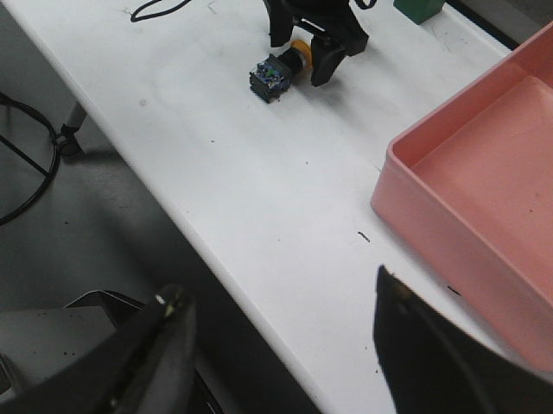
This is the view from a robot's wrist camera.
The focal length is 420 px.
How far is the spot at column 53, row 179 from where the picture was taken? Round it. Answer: Around 1.21 metres.
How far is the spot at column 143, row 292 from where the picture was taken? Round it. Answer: Around 1.09 metres.
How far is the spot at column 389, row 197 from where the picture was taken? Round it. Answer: Around 0.40 metres.
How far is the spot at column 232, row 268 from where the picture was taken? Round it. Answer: Around 0.41 metres.
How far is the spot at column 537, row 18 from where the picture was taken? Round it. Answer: Around 0.51 metres.
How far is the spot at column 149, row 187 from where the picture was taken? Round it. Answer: Around 0.44 metres.
